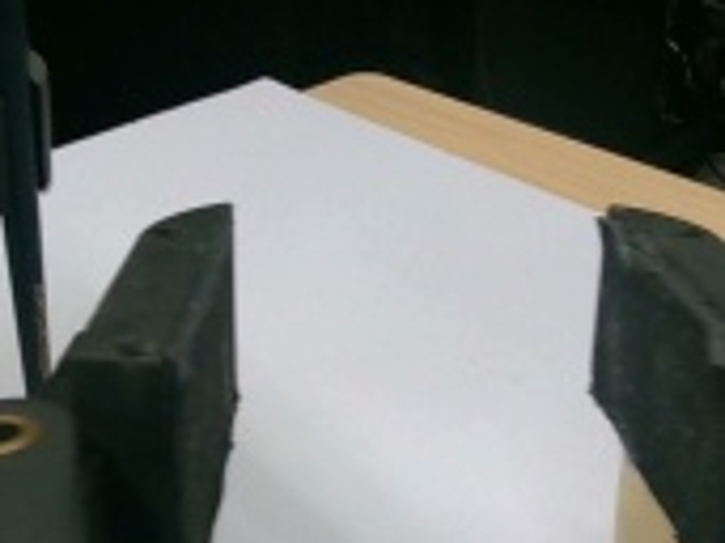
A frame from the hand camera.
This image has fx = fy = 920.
- For this image, determine the depth of the spot at pixel (396, 74).
[1] 0.94 m [2] 1.65 m [3] 0.54 m
- [2]
- Find the distance between the spot at pixel (701, 447) and the camera.
[1] 0.07 m [2] 0.04 m
- [1]
- Which one is farther, camera-wise: the spot at pixel (341, 142) or the spot at pixel (256, 345)?
[1] the spot at pixel (256, 345) [2] the spot at pixel (341, 142)
- [2]
- Compute the depth difference, the spot at pixel (324, 6) minus the spot at pixel (103, 371).
[1] 1.67 m [2] 3.22 m [3] 6.22 m
- [1]
